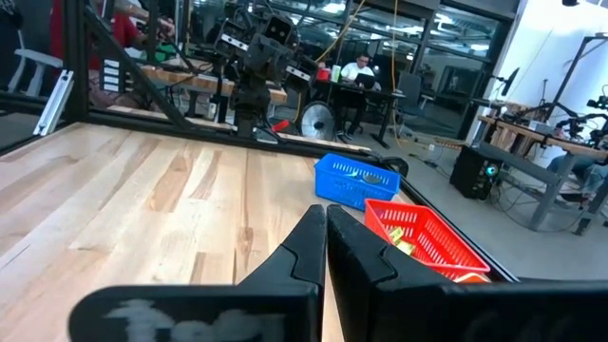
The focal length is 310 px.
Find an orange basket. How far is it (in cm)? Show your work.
Pixel: (444, 253)
Endpoints: (367, 199), (485, 273)
Size in the image = sqrt((485 - 367)^2 + (273 - 199)^2) = 139 px
Real size ≈ 18.0 cm
Distance = focal length * real size / size in the image = 310 * 18.0 / 139 = 40.1 cm
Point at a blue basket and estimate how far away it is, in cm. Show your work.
Pixel: (332, 181)
Endpoints: (315, 172), (393, 195)
Size in the image = sqrt((393 - 315)^2 + (195 - 172)^2) = 81 px
Real size ≈ 14.0 cm
Distance = focal length * real size / size in the image = 310 * 14.0 / 81 = 53.6 cm
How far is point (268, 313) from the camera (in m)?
0.04
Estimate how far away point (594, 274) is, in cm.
231.1
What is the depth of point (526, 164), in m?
3.09
